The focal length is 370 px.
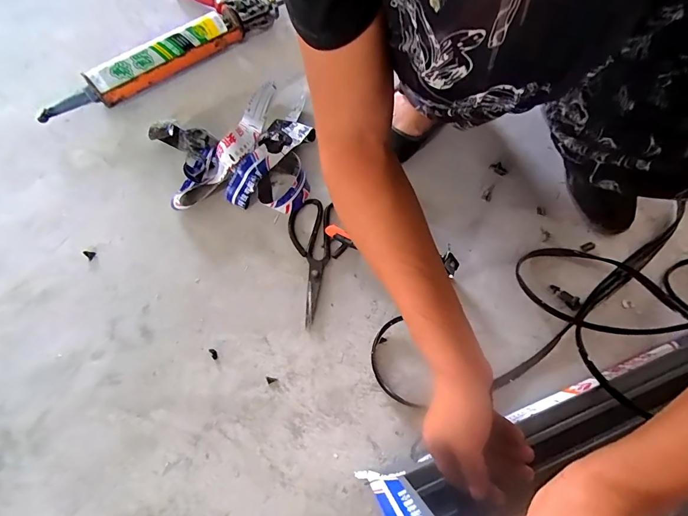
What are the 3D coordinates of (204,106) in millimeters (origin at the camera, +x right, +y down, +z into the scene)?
(-218, -236, 573)

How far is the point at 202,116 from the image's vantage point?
56.9 centimetres

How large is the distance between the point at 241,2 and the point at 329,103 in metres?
0.467

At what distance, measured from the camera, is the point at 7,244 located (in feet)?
1.564

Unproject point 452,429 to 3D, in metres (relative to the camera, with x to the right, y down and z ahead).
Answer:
(0.093, 0.146, 0.312)

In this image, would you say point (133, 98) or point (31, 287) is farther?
point (133, 98)

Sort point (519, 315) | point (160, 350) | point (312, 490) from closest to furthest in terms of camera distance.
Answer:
point (312, 490) → point (160, 350) → point (519, 315)

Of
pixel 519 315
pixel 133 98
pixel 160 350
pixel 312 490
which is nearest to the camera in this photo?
pixel 312 490

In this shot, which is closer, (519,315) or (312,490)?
(312,490)

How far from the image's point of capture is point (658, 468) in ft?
0.690

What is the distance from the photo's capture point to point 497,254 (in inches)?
19.92

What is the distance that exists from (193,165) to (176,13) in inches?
13.71

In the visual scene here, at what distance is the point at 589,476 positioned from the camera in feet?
0.759

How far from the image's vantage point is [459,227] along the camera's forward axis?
52.4cm

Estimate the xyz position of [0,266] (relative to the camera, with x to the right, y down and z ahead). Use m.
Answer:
(-0.431, 0.011, 0.462)

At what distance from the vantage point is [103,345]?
1.425 ft

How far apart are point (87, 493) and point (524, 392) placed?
0.491 meters

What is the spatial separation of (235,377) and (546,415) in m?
0.345

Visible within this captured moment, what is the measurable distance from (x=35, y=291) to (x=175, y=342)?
0.630 ft

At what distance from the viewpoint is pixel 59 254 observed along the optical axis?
0.476 m

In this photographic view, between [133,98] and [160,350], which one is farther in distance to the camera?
[133,98]

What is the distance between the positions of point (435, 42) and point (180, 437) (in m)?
0.436

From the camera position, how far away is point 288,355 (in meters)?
0.444
